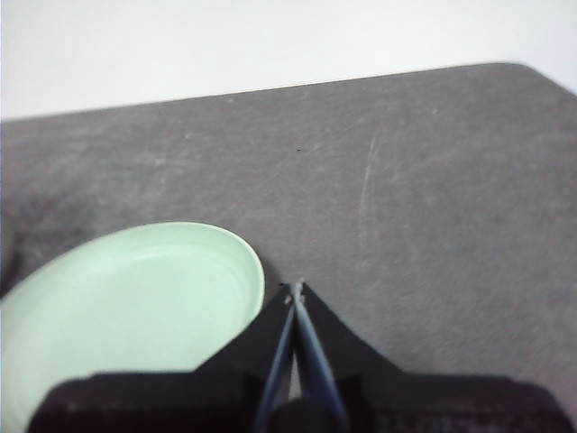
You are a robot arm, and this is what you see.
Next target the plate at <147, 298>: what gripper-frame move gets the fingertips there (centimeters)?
Left by 11.4 cm, then down by 10.2 cm, then forward by 15.6 cm.
